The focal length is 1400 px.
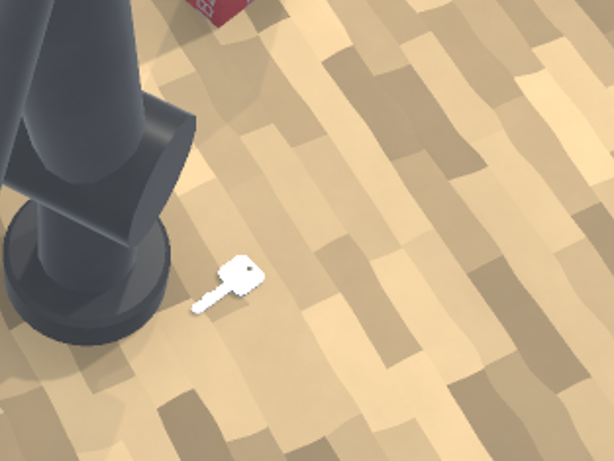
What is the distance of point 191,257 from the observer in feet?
3.084

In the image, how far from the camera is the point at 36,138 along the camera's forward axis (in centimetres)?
70.8

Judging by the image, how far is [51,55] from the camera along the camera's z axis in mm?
593

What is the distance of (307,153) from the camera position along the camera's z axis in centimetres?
99.6

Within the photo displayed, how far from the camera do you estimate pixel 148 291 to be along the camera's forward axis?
88.3 cm

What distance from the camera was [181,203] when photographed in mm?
959

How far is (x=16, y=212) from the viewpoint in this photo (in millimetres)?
899

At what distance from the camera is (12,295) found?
882mm

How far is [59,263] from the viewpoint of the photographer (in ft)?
2.791
